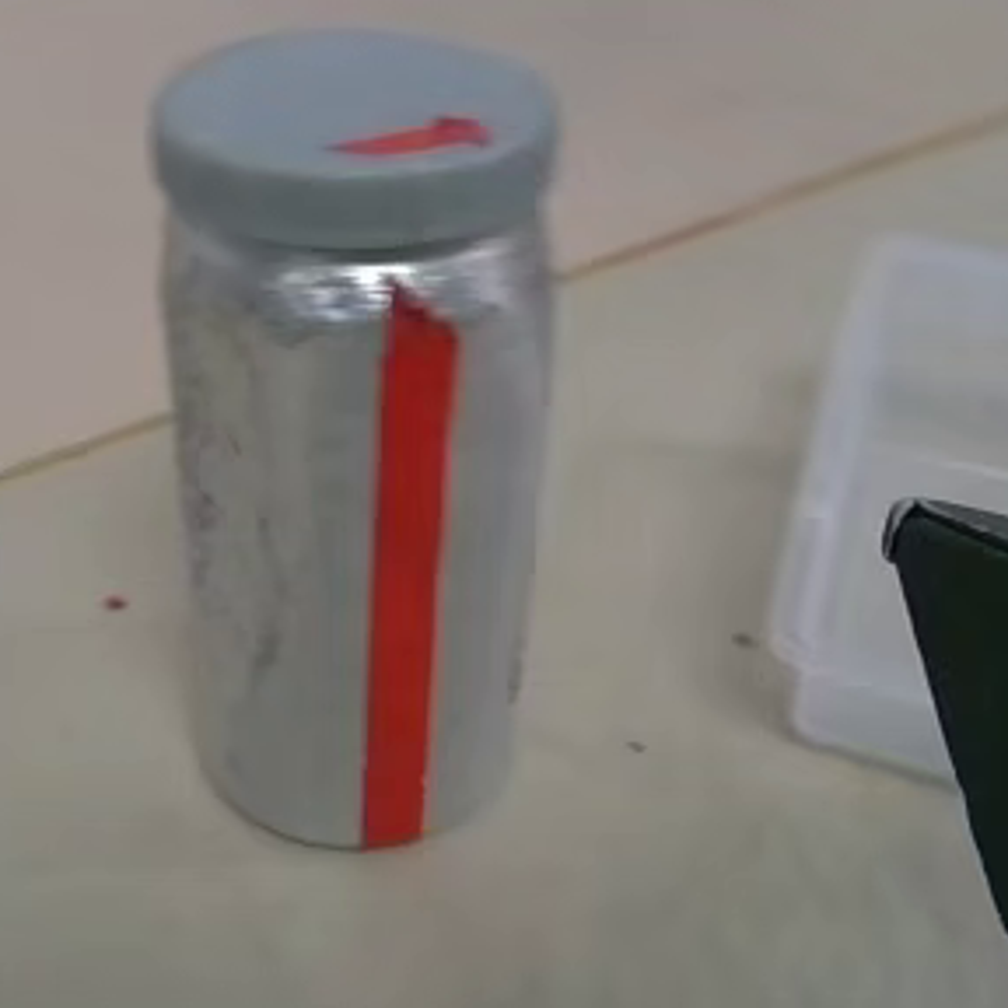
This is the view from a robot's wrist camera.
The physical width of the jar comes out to 0.049 meters.
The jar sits 0.173 meters from the camera.
